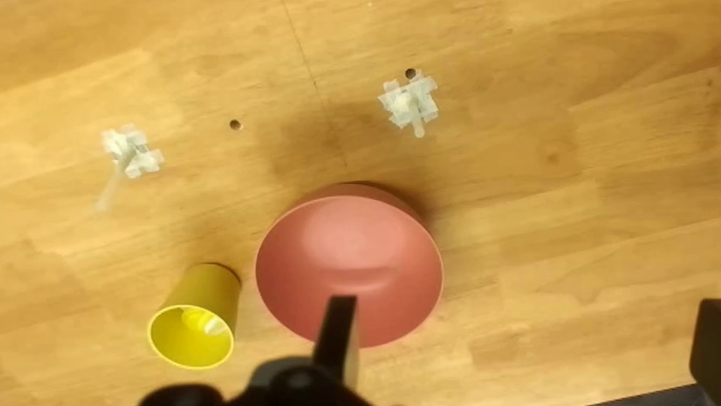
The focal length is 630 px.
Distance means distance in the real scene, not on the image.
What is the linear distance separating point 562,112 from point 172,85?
33.5cm

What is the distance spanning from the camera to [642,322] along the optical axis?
2.129 ft

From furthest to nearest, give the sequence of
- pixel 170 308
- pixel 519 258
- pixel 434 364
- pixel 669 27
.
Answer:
1. pixel 434 364
2. pixel 519 258
3. pixel 170 308
4. pixel 669 27

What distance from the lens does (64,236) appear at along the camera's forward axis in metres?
0.636

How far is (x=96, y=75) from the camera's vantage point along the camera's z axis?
21.77 inches

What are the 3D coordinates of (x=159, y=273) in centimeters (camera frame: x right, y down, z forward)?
(-20.4, 7.2, 65.3)

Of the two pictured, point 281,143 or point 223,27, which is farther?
point 281,143

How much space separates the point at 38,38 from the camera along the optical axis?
0.540 meters

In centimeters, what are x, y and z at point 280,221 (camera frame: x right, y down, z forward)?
(-7.1, 1.7, 57.3)

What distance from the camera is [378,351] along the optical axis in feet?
2.263

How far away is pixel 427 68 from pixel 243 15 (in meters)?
0.153

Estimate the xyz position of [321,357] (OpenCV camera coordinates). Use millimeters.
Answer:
(-8, 31, 127)

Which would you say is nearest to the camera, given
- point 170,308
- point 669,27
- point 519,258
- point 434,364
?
point 669,27

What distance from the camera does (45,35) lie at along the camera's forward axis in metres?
0.539

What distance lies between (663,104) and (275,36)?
334mm

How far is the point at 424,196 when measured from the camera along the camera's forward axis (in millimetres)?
590

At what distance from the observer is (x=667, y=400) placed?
172.4cm

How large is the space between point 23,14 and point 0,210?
0.647ft

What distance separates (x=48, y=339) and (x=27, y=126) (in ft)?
0.837

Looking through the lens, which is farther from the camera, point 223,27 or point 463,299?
point 463,299

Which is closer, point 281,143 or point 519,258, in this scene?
point 281,143

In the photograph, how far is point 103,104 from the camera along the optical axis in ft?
1.853

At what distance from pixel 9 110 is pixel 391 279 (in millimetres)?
368
